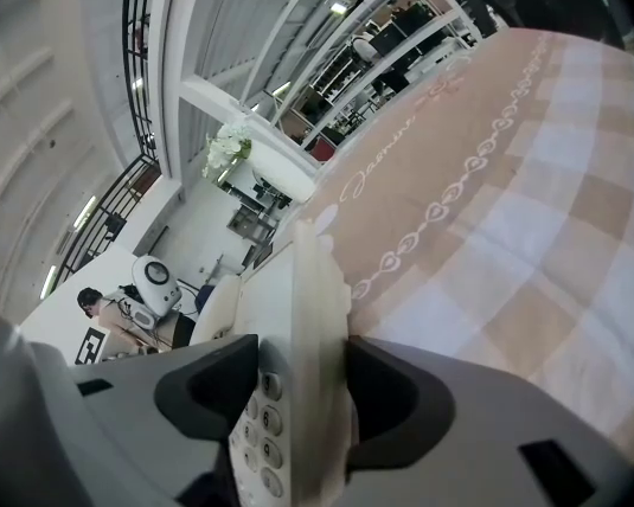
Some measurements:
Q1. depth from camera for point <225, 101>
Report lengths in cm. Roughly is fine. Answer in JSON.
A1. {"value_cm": 144}

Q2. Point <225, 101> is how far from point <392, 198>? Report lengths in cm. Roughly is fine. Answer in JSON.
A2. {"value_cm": 230}

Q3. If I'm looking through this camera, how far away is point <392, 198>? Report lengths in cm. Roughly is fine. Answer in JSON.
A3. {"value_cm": 17}

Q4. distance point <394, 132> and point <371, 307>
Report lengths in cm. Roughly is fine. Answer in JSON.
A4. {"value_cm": 26}

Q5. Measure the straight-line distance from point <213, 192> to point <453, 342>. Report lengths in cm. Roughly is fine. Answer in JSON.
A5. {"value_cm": 543}

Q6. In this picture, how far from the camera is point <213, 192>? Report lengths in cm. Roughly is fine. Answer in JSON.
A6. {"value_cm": 432}

